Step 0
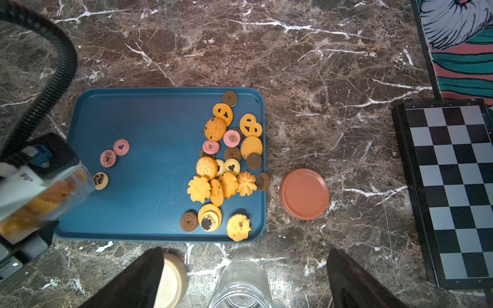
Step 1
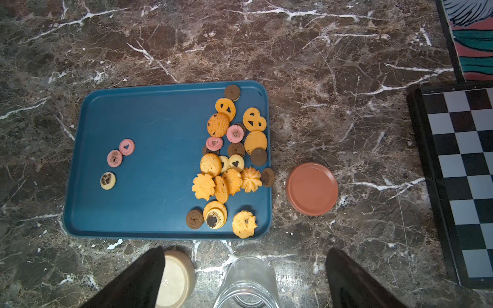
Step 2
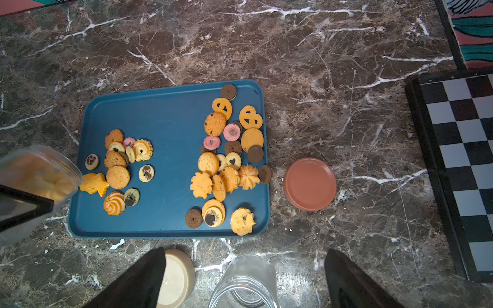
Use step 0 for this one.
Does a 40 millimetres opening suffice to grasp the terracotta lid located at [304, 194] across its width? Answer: No
